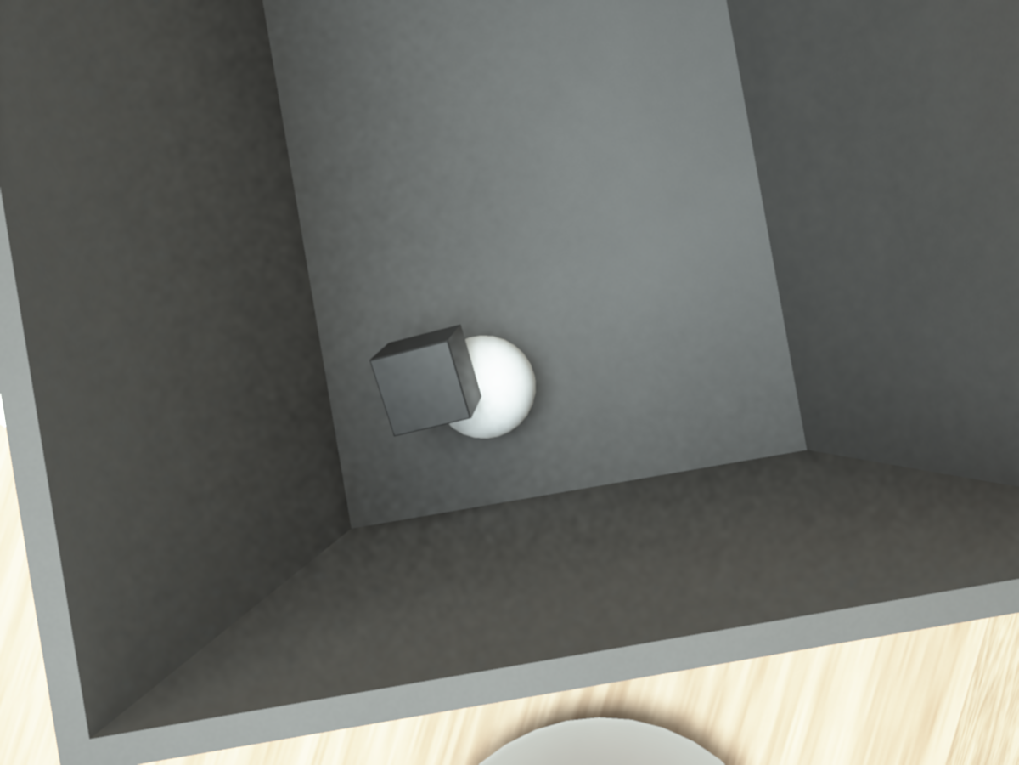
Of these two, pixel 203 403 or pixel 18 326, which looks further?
pixel 203 403

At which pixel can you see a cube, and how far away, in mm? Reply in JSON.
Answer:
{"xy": [426, 380], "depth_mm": 283}

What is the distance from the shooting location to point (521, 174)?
0.353m

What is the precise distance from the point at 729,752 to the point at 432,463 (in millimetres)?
170

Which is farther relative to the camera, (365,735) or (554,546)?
(365,735)

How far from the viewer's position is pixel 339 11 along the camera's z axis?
13.96 inches

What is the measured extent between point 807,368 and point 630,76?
140 millimetres

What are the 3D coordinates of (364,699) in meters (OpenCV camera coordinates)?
(-0.023, 0.049, 0.133)

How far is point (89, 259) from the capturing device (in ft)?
0.529

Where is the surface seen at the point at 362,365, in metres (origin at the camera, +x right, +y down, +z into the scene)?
(-0.061, -0.007, 0.352)

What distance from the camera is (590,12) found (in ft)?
1.162

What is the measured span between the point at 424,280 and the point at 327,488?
94 mm

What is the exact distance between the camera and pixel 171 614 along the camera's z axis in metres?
0.170

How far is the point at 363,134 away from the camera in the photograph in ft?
1.160

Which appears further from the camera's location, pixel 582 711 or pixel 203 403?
pixel 582 711

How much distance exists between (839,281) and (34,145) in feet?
0.785

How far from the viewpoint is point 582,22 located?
0.354 m

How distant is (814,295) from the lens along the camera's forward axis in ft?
1.025
